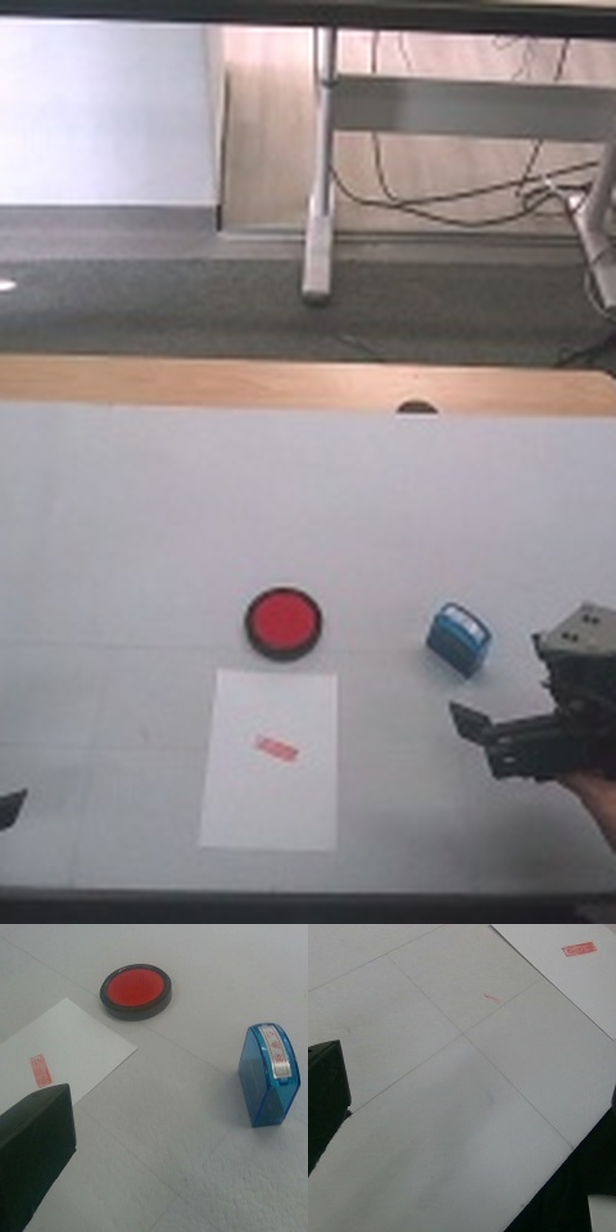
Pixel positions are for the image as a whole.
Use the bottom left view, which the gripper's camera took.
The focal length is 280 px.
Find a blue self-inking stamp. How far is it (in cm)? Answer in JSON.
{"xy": [268, 1074], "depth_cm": 15.5}
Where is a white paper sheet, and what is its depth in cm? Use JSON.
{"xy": [26, 1072], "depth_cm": 23.7}
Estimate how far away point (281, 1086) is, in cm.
15.3
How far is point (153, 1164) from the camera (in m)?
0.19
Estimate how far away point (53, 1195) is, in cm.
18.1
